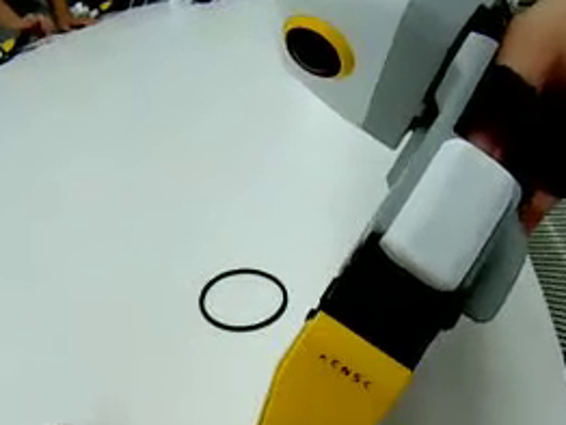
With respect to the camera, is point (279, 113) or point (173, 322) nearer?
point (173, 322)

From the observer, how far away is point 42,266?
26.1 centimetres

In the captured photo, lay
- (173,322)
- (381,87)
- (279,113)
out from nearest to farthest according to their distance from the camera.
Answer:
(381,87)
(173,322)
(279,113)

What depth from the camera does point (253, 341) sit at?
0.663 ft

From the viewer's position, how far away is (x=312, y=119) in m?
0.417

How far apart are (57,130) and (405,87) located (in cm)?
44.2

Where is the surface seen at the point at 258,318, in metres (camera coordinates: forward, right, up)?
(0.214, -0.012, -0.050)

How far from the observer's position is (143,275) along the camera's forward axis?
0.246 metres

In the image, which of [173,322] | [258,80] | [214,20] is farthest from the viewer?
[214,20]

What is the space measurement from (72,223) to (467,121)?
273mm

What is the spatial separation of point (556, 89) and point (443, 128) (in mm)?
63

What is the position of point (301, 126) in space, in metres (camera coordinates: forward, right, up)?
(0.405, 0.017, 0.077)

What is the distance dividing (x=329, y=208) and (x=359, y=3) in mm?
176

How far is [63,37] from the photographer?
1176mm

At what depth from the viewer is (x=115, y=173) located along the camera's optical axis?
35.7cm

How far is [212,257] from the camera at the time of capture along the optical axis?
25.5cm

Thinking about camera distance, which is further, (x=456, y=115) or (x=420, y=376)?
(x=420, y=376)

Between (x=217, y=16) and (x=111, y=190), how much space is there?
2.743ft

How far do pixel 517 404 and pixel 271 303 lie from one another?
126 millimetres

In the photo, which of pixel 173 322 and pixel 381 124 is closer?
pixel 381 124

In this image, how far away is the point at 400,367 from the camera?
97 millimetres

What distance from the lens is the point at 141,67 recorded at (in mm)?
657

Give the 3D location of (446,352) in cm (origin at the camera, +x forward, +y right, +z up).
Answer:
(19.1, 7.4, -6.0)
